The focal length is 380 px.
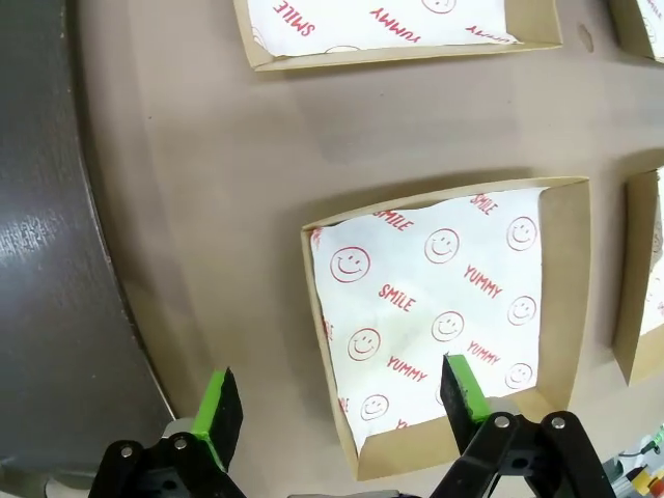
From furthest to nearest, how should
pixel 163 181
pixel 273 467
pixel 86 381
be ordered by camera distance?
pixel 273 467
pixel 86 381
pixel 163 181

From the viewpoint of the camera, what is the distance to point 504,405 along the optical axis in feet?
0.334

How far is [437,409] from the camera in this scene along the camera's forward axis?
0.205m

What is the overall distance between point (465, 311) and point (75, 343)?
215 millimetres

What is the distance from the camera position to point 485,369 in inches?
7.83

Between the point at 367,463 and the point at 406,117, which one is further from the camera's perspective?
the point at 367,463

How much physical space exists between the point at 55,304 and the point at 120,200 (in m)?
0.074

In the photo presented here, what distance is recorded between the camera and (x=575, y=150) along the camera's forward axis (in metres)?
0.166

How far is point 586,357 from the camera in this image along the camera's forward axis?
0.206 meters

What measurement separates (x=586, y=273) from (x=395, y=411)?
129mm

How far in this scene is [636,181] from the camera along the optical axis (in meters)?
0.163

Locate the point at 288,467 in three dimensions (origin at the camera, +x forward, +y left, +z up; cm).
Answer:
(21.0, 2.7, -13.4)

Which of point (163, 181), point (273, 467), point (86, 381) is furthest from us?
point (273, 467)

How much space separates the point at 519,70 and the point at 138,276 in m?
0.213

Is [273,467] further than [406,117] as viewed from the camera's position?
Yes

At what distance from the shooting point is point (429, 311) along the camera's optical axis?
18.5cm

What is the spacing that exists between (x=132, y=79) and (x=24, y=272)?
0.397 ft

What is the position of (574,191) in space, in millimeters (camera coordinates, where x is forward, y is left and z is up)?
(152, -116, 30)

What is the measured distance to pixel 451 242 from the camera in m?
0.175

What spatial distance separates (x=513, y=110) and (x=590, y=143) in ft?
0.181

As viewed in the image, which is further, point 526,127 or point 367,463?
point 367,463

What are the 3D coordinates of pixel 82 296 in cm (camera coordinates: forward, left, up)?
(16.6, 13.0, -2.2)

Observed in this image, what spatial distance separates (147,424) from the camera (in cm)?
19.1
